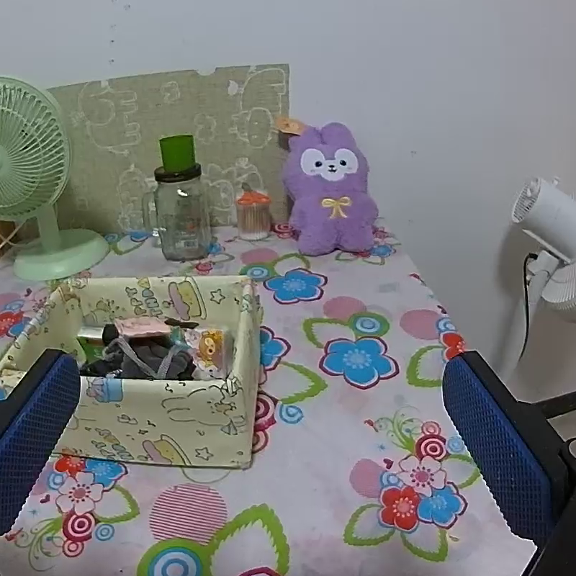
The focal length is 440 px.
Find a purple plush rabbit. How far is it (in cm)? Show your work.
Location: (330, 192)
Endpoints: (290, 199), (368, 183)
Apparent size = √((368 - 290)² + (199 - 183)²) = 80 px
Physical size ≈ 12.5 cm
Distance from the camera = focal length × physical size / apparent size = 440 × 12.5 / 80 = 68.8 cm
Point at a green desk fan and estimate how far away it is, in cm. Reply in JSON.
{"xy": [3, 160], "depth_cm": 52.5}
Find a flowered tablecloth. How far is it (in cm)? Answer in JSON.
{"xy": [335, 484], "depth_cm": 29.6}
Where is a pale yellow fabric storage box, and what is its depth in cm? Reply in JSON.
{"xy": [162, 418], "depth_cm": 28.9}
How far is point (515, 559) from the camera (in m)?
0.201
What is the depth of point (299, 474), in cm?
30.9
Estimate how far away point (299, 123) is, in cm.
73.5
